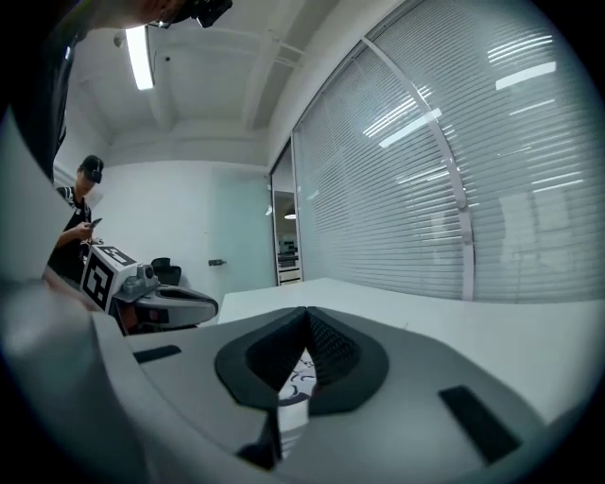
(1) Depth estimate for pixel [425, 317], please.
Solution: 0.255 m
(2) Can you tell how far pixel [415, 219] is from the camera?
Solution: 0.432 m
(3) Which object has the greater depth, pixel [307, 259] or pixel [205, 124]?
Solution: Pixel [205, 124]
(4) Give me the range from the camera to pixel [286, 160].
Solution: 1.709 m
